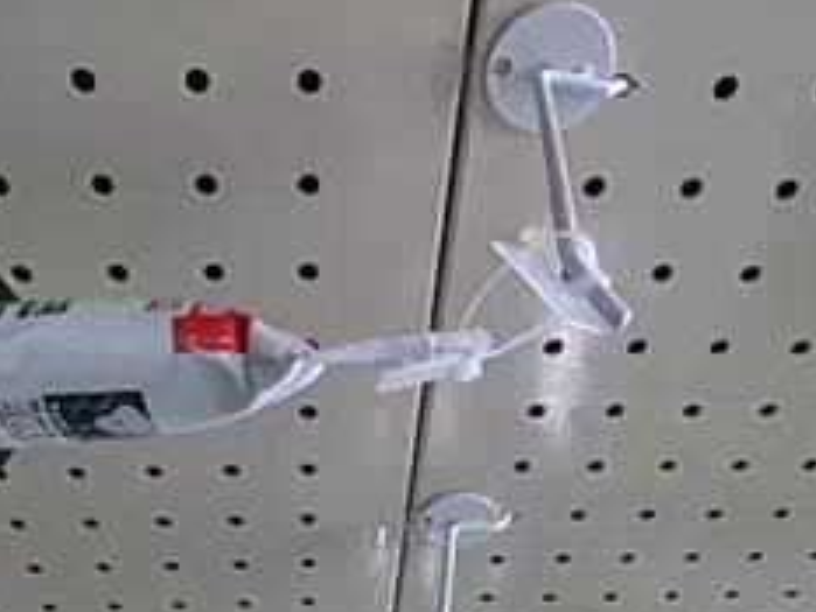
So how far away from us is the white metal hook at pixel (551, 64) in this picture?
7.6 inches
